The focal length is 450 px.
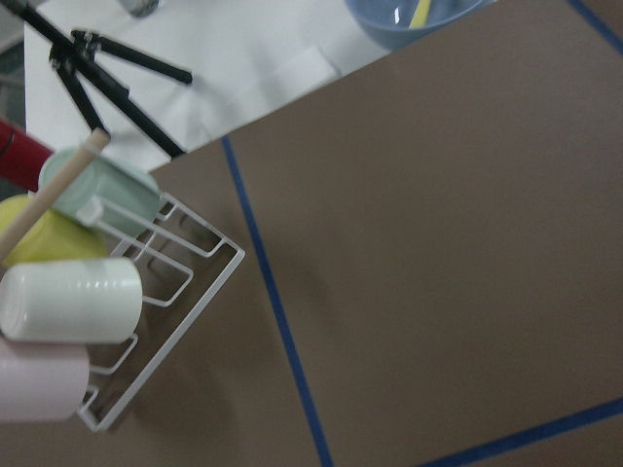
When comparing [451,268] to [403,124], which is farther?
[403,124]

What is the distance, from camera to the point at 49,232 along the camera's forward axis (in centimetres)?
32.8

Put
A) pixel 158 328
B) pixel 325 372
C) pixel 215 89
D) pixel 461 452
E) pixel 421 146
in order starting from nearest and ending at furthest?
pixel 461 452 < pixel 325 372 < pixel 421 146 < pixel 158 328 < pixel 215 89

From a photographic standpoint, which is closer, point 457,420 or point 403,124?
point 457,420

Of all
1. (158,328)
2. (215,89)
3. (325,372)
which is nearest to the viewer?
(325,372)

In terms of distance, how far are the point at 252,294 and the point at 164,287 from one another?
9.3 cm

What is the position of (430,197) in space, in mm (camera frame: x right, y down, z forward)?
(104, -34, 397)

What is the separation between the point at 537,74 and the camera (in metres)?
0.398

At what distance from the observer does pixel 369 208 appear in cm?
41.0

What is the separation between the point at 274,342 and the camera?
40.4 centimetres

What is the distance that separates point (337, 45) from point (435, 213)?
11.54 inches

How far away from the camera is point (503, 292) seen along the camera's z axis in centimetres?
36.4

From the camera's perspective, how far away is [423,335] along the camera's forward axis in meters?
0.372

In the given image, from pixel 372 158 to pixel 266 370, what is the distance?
0.215m

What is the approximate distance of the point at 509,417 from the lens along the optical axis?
342 mm

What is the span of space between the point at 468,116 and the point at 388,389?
0.814 ft

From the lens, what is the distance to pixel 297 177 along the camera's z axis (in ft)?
1.430

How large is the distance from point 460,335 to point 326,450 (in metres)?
0.145

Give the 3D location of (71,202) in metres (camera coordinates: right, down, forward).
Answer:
(-0.176, -0.024, 0.332)

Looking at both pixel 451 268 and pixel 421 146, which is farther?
pixel 421 146

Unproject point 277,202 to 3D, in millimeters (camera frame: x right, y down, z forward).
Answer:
(-33, -32, 434)

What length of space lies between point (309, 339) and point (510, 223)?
0.644ft

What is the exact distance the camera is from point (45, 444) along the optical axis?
1.442 ft
